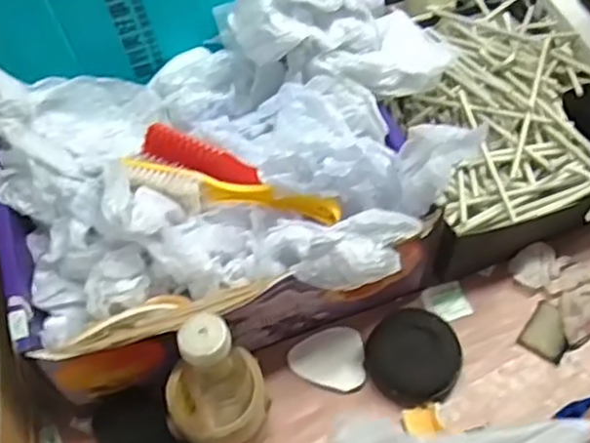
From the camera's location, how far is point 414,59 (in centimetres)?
69.5

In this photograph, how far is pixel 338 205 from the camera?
2.091ft

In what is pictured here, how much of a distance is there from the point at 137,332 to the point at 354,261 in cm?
19.7

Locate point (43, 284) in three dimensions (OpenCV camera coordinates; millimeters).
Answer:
(-236, 59, 642)

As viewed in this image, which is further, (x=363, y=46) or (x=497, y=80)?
(x=497, y=80)

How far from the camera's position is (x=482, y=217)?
0.718 meters

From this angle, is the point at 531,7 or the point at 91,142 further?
the point at 531,7

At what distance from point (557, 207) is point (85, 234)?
18.35 inches

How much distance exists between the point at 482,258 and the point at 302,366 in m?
0.221

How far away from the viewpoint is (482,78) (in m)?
0.771

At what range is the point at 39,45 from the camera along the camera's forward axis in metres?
0.676

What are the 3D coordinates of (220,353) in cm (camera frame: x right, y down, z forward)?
(-5.8, 10.4, 53.8)

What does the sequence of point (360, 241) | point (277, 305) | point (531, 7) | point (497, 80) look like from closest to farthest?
point (360, 241) → point (277, 305) → point (497, 80) → point (531, 7)

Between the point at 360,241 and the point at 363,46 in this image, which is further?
the point at 363,46

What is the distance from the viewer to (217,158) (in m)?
0.664

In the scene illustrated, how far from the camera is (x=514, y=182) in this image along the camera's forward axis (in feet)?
2.421

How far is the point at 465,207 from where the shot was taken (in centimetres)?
73.4

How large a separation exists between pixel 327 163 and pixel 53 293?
0.281 m

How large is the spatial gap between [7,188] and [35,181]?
28mm

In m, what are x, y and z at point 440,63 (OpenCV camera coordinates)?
(0.142, -0.154, 0.673)

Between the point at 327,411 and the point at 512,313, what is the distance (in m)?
0.229

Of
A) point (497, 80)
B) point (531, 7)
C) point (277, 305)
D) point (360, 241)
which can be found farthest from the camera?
point (531, 7)

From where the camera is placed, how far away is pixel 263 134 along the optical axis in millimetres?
702
